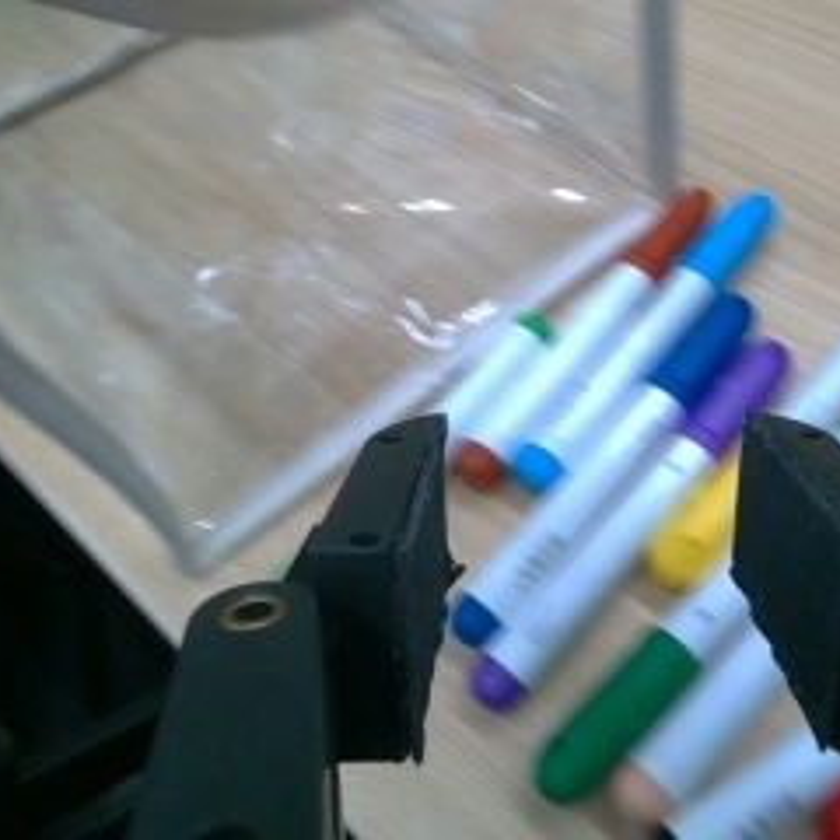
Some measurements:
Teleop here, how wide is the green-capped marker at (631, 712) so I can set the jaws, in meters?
0.014 m
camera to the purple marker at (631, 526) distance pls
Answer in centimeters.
20.3 cm
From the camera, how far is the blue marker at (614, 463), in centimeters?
21.3 cm
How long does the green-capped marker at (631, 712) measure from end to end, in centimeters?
4.7 cm
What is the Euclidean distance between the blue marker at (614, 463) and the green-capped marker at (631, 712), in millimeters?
66 mm
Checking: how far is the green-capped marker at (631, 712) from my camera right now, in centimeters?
18.0 cm
